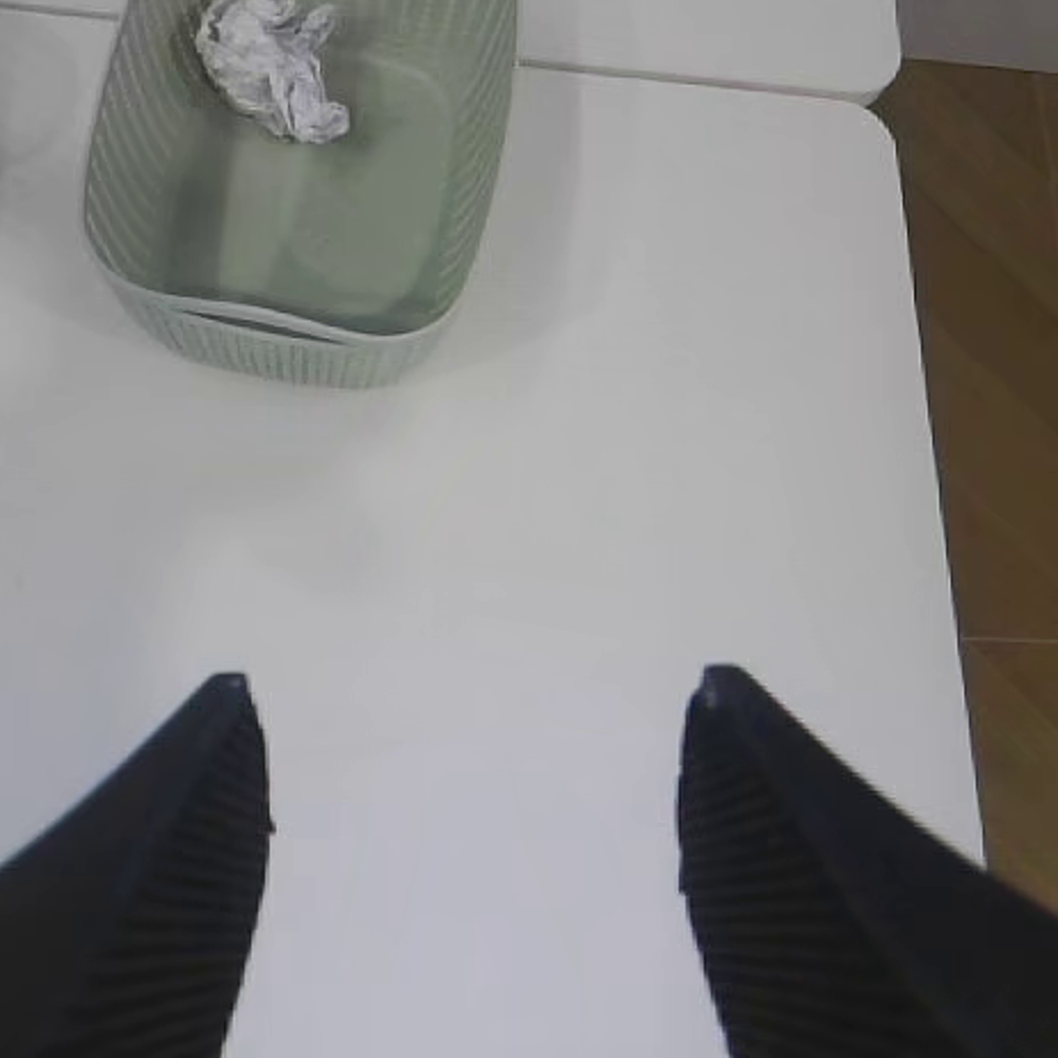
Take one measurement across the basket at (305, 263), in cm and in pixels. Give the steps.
Physical size: about 16.1 cm
Edges: (89, 146), (494, 180)
Apparent size = sqrt((494 - 89)^2 + (180 - 146)^2) = 406 px
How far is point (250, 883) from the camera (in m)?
0.110
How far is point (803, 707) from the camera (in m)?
0.491
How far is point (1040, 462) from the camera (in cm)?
132.4
